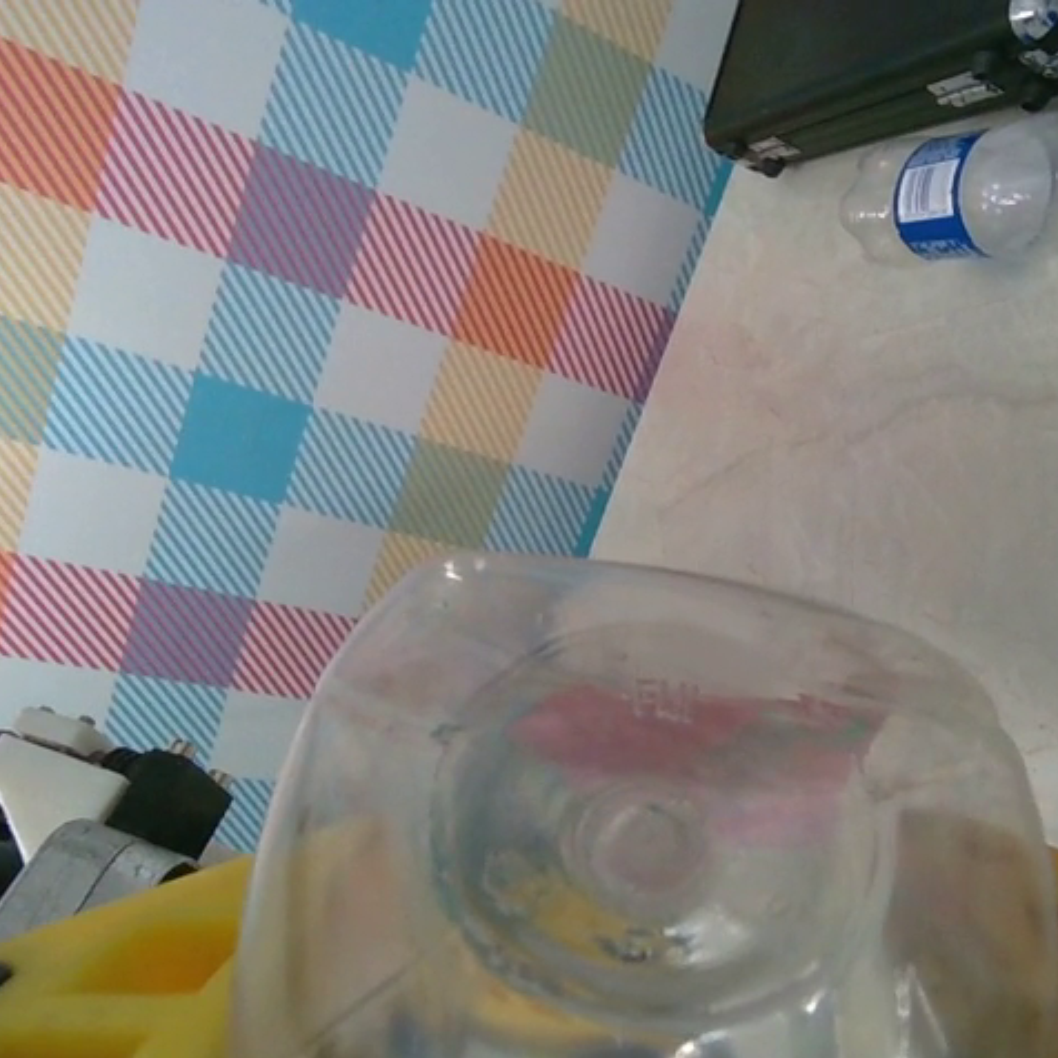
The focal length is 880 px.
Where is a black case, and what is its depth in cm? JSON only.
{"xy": [823, 76], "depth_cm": 47.6}
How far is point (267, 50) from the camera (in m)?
0.604
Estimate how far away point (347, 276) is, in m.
0.671
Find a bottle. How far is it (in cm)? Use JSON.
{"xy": [1041, 183], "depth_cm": 35.2}
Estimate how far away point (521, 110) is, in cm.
67.7
